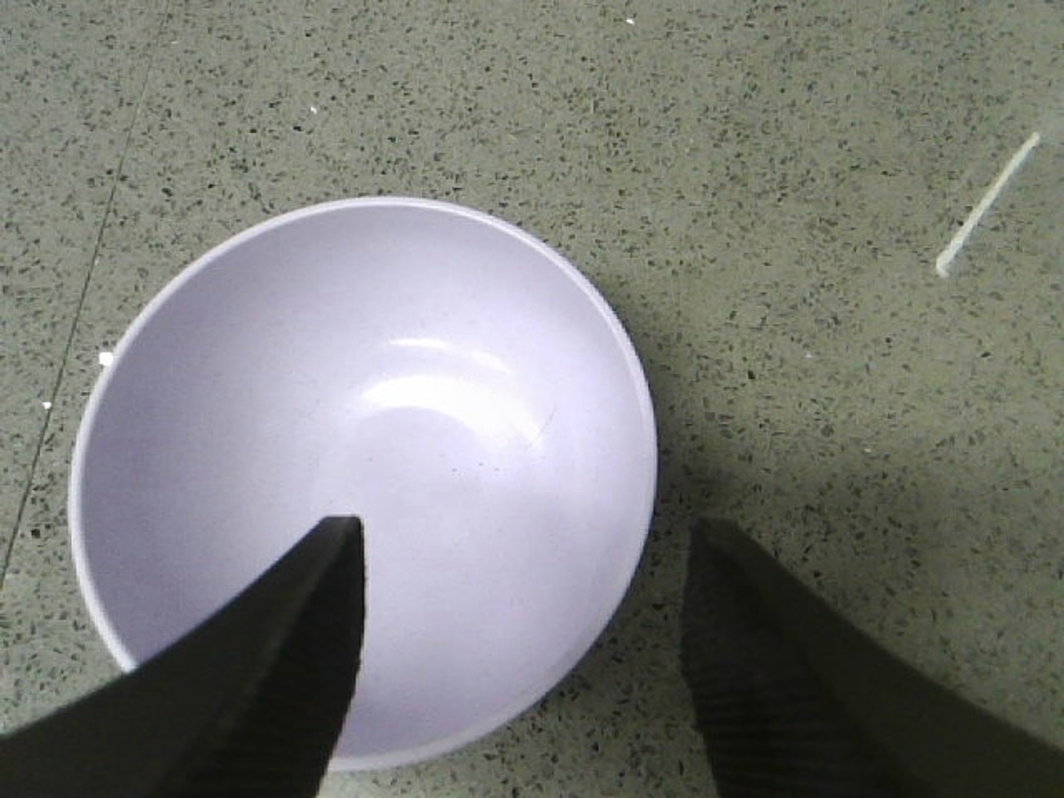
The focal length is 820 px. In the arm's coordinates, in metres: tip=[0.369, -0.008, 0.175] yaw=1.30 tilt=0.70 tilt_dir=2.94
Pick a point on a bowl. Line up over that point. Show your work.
Bowl: at (393, 361)
Going straight down, the gripper lands at: (542, 606)
Gap right in the picture ≈ -0.045 m
Gap up in the picture ≈ 0.069 m
Picture right, in the arm's axes = (cos(yaw), sin(yaw)) = (cos(1.30), sin(1.30)) = (0.267, 0.964)
Picture up, in the arm's axes = (-sin(yaw), cos(yaw)) = (-0.964, 0.267)
Move = gap right × picture right + gap up × picture up = -0.045 × (0.267, 0.964) + 0.069 × (-0.964, 0.267) = (-0.079, -0.025) m
Goal = tip + move = (0.369, -0.008) + (-0.079, -0.025) = (0.290, -0.033) m
Distance to move = √((-0.079)² + (-0.025)²) = 0.083 m
Lined up before the move (within 0.02 m)? 0.083 ≥ 0.02, so no
